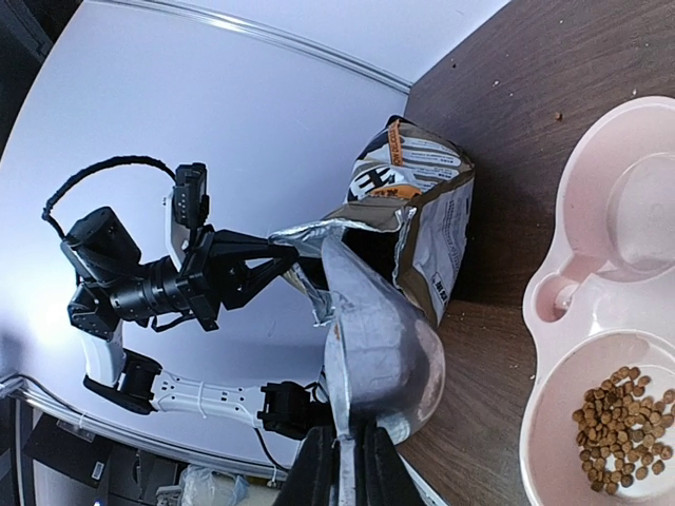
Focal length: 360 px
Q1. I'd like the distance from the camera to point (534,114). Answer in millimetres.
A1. 353 millimetres.

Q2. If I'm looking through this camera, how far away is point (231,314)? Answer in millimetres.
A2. 742 millimetres.

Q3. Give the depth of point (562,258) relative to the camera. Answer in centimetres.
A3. 21.8 centimetres.

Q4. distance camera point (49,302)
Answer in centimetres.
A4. 61.6 centimetres.

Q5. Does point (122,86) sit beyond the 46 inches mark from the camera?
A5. Nope.

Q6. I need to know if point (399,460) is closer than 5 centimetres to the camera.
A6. Nope.

